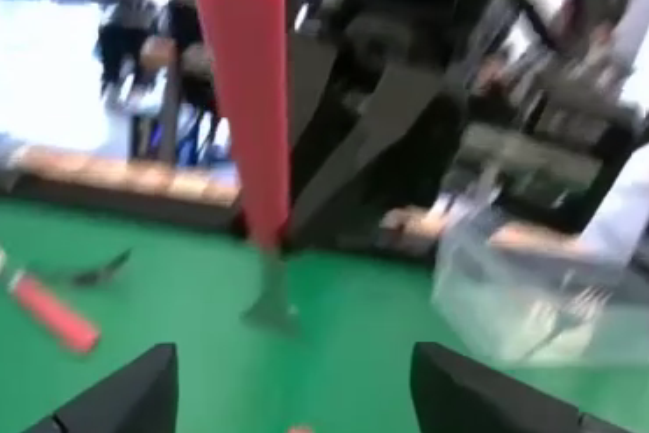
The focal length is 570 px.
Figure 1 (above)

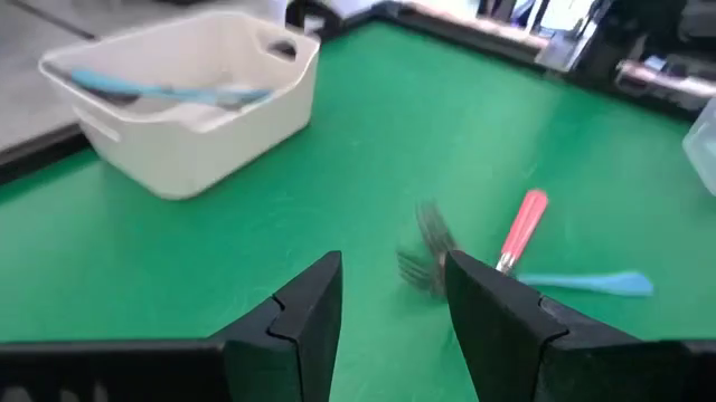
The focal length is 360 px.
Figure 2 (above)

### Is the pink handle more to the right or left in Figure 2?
right

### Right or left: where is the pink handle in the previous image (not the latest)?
left

